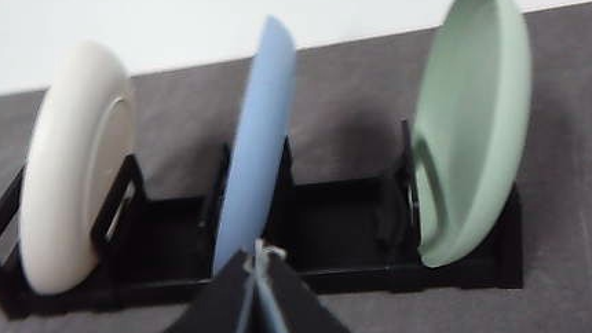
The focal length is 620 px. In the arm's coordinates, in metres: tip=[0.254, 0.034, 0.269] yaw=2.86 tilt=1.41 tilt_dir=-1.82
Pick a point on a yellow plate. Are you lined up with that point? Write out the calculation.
Yellow plate: at (80, 167)
Going straight down, the gripper lands: below the image
Offset right in the image ≈ -0.145 m
Offset up in the image ≈ 0.245 m
Image right, in the arm's axes = (cos(yaw), sin(yaw)) = (cos(2.86), sin(2.86)) = (-0.961, 0.278)
Image up, in the arm's axes = (-sin(yaw), cos(yaw)) = (-0.278, -0.961)
Move = offset right × image right + offset up × image up = -0.145 × (-0.961, 0.278) + 0.245 × (-0.278, -0.961) = (0.071, -0.276) m
Goal = tip + move = (0.254, 0.034) + (0.071, -0.276) = (0.325, -0.242) m
Distance to move = √(0.071² + (-0.276)²) = 0.285 m
Lined up (within 0.02 m)? 0.285 ≥ 0.02, so no
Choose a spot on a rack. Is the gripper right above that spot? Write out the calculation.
Rack: at (171, 244)
Going straight down, the gripper lands: below the image
Offset right in the image ≈ -0.127 m
Offset up in the image ≈ 0.313 m
Image right, in the arm's axes = (cos(yaw), sin(yaw)) = (cos(2.86), sin(2.86)) = (-0.961, 0.278)
Image up, in the arm's axes = (-sin(yaw), cos(yaw)) = (-0.278, -0.961)
Move = offset right × image right + offset up × image up = -0.127 × (-0.961, 0.278) + 0.313 × (-0.278, -0.961) = (0.035, -0.336) m
Goal = tip + move = (0.254, 0.034) + (0.035, -0.336) = (0.289, -0.302) m
Distance to move = √(0.035² + (-0.336)²) = 0.338 m
Lined up (within 0.02 m)? 0.338 ≥ 0.02, so no
